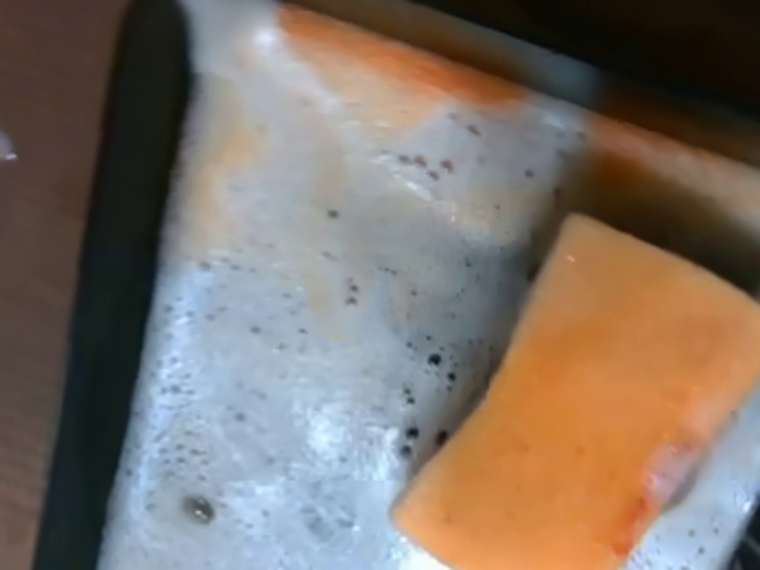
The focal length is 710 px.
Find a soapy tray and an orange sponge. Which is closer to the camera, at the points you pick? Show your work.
Soapy tray: at (125, 319), depth ≈ 19.3 cm
Orange sponge: at (592, 413), depth ≈ 16.5 cm
Depths: 16.5 < 19.3
Answer: orange sponge
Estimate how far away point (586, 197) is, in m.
0.173
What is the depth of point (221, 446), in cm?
20.2
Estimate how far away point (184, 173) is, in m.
0.178
